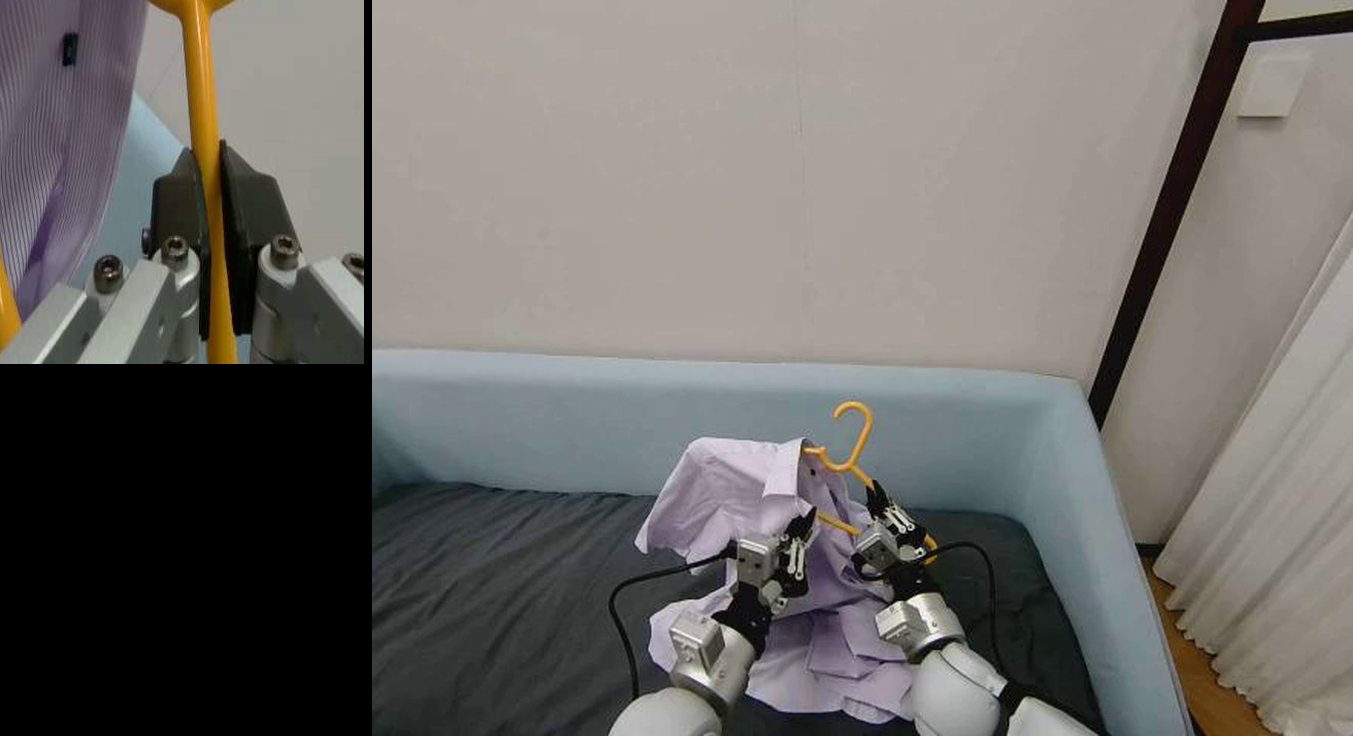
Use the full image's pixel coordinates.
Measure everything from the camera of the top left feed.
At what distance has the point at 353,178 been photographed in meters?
0.605

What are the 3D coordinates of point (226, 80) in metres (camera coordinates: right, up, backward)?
(0.083, 0.142, -0.627)

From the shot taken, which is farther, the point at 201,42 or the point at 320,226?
the point at 320,226

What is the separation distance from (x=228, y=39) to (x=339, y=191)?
11.48 inches

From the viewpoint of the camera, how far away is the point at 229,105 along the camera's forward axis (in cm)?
62.9

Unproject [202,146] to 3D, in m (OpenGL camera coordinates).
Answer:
(0.008, 0.011, -0.132)

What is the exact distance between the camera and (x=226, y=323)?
0.410 feet

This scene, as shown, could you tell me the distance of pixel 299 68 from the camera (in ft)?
1.965

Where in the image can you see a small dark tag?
[69,48]

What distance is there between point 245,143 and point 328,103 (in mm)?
154

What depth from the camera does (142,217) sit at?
21.25 inches

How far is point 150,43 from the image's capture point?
2.121ft

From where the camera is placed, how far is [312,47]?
23.25 inches

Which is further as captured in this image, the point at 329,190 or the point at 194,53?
the point at 329,190

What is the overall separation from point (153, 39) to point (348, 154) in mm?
395

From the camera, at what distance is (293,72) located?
1.975 ft

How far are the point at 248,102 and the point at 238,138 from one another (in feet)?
0.173

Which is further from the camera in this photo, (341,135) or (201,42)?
(341,135)
